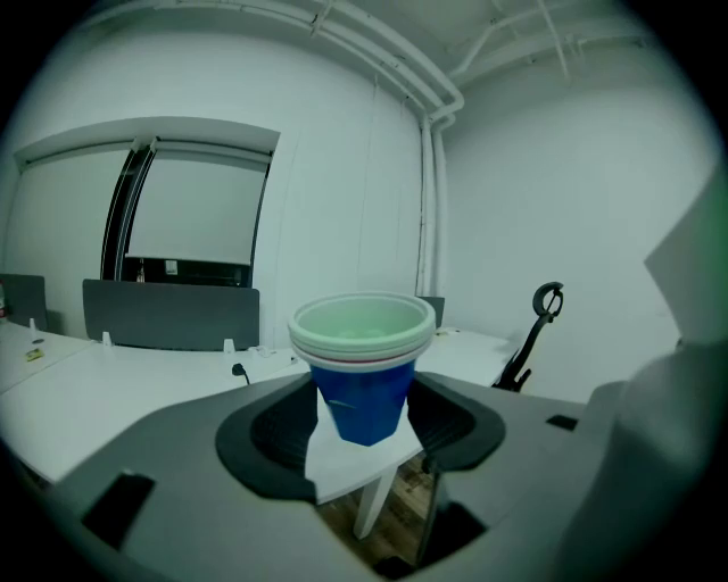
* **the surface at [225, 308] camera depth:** 0.517 meters
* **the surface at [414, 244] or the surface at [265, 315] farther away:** The surface at [414, 244]
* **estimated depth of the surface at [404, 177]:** 1.120 meters
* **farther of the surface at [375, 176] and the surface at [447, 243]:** The surface at [447, 243]
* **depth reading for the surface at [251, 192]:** 0.736 meters
